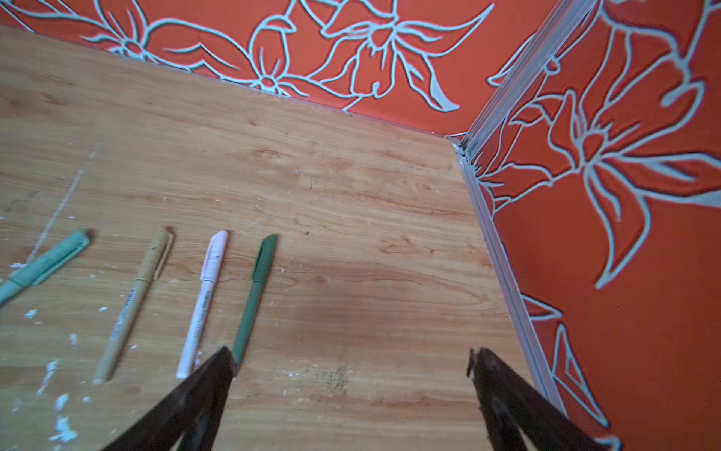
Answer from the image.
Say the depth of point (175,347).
Approximately 23.3 centimeters.
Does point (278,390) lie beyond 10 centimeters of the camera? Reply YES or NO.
YES
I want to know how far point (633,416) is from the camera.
Close to 27.9 centimeters.
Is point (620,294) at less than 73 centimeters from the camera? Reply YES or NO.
YES
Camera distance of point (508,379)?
It's about 7.6 centimeters away.
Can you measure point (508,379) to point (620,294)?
Approximately 36.0 centimeters.
